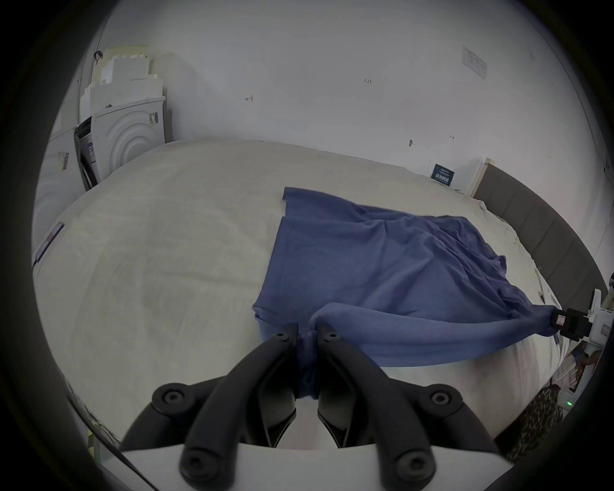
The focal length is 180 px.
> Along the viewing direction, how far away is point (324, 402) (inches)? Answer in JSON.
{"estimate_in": 3.0}
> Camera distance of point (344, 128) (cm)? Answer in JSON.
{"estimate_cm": 87.5}
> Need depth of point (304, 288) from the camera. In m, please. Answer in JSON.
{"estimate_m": 0.210}
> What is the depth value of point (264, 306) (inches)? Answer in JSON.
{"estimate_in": 7.3}
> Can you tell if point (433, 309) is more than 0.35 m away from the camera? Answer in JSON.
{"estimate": false}
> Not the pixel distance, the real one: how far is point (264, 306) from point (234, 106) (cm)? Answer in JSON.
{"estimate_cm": 117.6}
